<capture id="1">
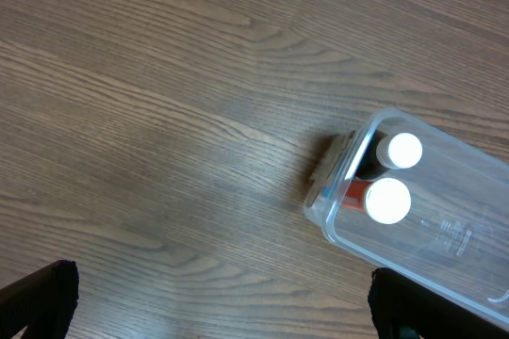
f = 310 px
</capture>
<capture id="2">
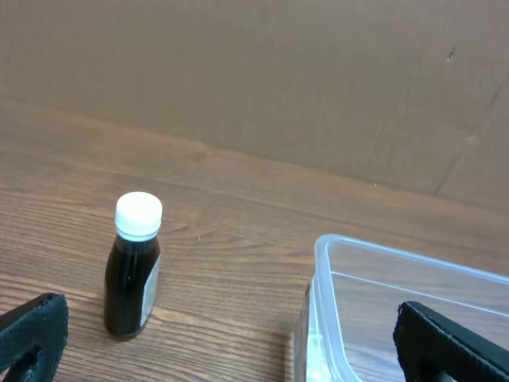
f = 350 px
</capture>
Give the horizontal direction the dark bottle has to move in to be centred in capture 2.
right

